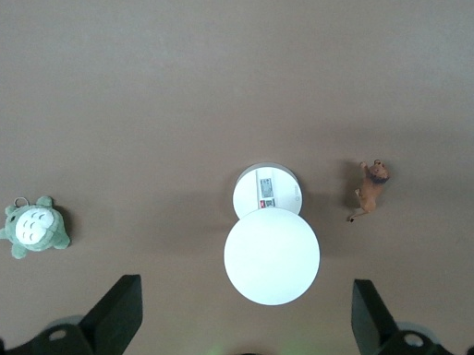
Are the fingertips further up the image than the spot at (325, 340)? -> Yes.
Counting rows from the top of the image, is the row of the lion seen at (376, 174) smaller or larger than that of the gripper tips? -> Smaller.
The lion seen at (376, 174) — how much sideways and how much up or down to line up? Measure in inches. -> Right: 7.0 in, up: 0.4 in.
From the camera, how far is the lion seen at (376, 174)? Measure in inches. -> About 22.1 in.
